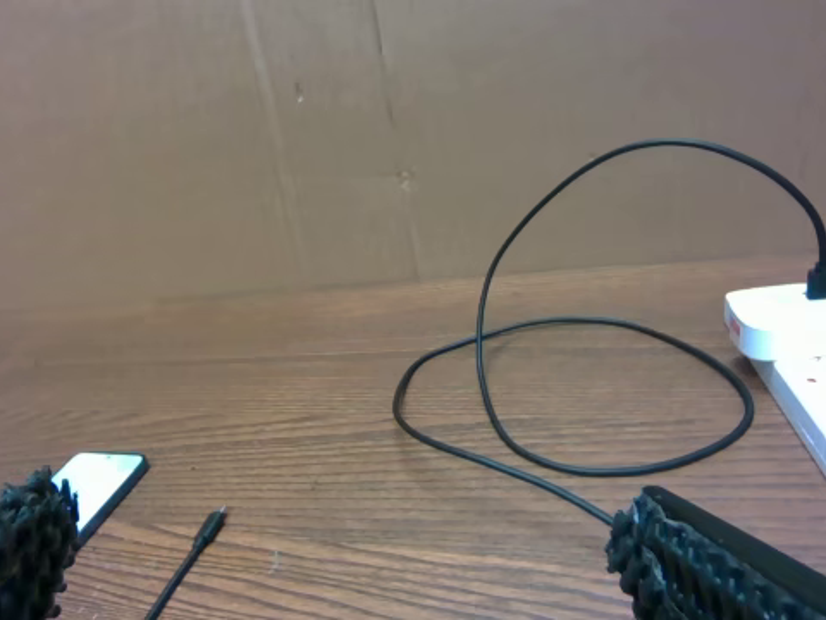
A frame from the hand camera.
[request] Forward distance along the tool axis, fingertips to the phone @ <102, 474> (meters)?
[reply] 0.262 m
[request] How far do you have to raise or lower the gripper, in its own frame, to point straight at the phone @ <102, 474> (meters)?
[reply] Down by 0.223 m
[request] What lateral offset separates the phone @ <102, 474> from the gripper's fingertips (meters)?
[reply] Left by 0.200 m
